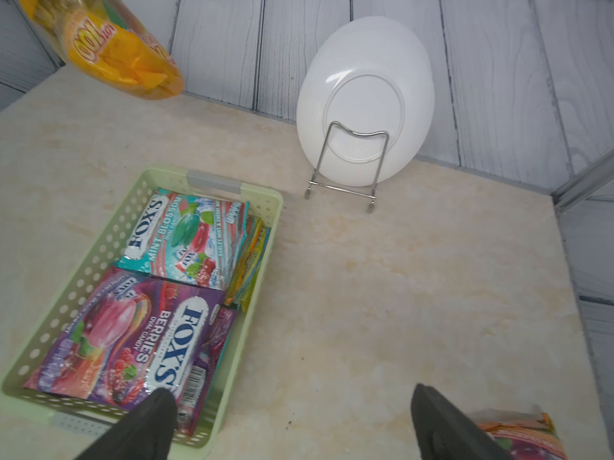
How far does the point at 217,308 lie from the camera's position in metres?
0.29

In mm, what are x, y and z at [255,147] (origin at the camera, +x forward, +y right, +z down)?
(527, -107, -155)

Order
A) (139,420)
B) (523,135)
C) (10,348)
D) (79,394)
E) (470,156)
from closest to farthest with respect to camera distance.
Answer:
(139,420) < (79,394) < (10,348) < (523,135) < (470,156)

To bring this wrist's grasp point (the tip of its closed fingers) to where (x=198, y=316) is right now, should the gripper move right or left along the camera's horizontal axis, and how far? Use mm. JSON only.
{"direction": "left", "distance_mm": 117}

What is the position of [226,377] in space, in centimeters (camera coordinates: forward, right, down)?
(30.5, -10.1, 17.0)

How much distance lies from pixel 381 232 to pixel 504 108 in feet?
0.97

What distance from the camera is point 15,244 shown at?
14.51 inches

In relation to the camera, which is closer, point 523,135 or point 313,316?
point 313,316

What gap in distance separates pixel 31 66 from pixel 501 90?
0.97 meters

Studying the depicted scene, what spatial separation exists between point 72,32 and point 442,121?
1.837ft

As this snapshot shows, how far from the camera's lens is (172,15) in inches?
20.84

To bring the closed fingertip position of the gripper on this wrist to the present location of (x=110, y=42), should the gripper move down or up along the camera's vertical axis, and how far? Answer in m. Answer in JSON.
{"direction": "up", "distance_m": 0.238}

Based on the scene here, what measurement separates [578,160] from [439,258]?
325mm

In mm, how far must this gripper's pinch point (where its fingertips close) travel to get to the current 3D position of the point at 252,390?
257

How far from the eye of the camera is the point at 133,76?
0.935 feet

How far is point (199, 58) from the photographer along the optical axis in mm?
576

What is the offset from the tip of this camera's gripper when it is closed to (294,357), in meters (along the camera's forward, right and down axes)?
(0.239, -0.013, 0.102)

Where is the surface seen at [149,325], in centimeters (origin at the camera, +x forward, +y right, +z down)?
(26.1, -16.9, 9.5)

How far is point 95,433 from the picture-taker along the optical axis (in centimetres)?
20.5

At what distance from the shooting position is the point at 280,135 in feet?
1.81

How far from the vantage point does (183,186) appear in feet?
1.26

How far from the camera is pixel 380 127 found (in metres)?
0.39

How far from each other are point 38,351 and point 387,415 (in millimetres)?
392

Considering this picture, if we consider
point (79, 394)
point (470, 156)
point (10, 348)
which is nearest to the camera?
point (79, 394)

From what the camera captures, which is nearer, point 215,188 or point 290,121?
point 215,188

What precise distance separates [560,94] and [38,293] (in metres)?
0.83

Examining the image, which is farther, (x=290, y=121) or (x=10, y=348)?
(x=290, y=121)
